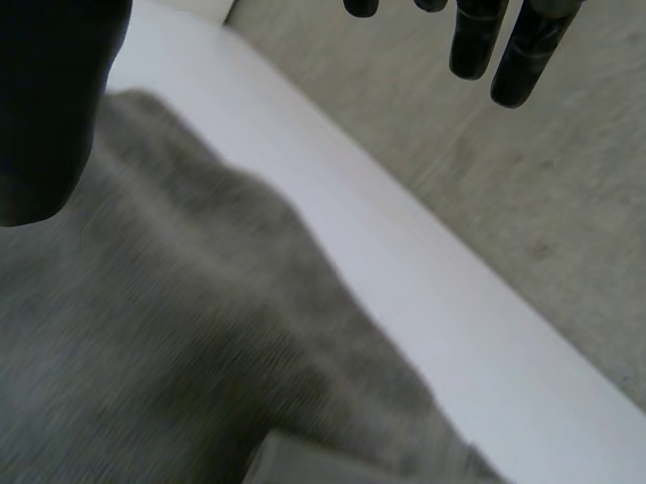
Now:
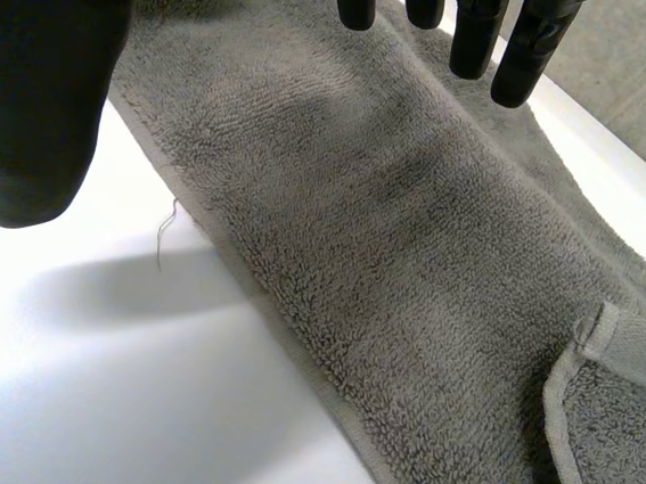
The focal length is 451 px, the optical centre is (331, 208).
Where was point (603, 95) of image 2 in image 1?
[408, 166]
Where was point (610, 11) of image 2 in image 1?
[406, 98]
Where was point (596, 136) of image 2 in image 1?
[399, 204]
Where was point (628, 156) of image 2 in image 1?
[426, 220]
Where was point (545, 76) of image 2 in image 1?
[362, 150]
